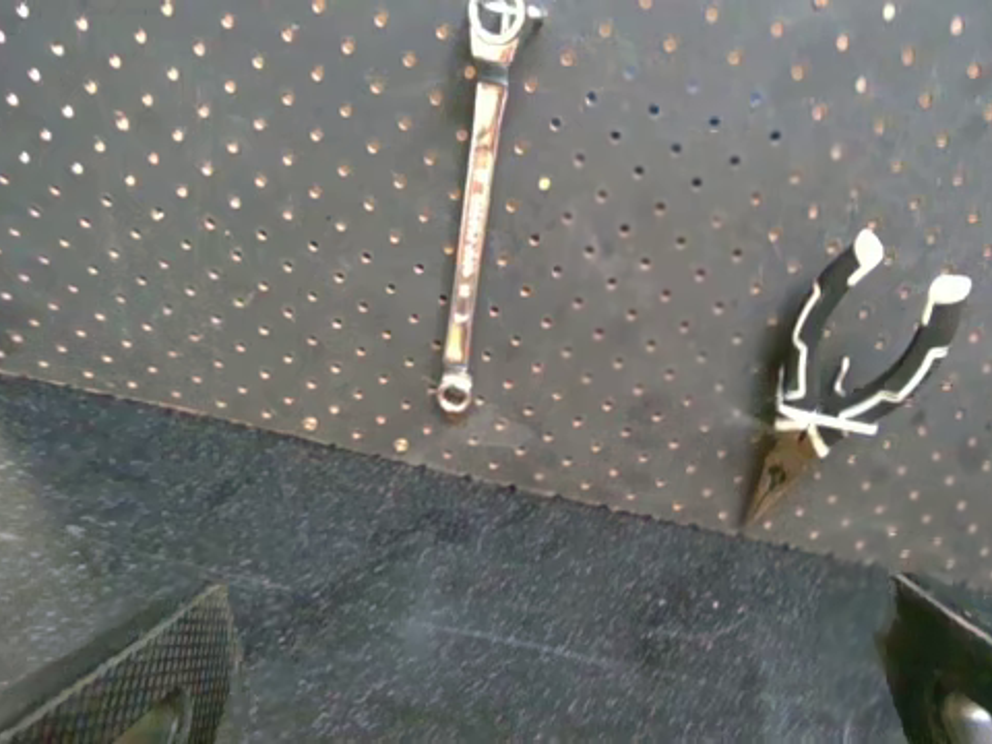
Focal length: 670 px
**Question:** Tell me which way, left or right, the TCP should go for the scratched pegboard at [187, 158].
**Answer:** To reach the scratched pegboard at [187, 158], the hand has to go left.

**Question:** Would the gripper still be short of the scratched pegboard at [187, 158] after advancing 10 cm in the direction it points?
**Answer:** Yes

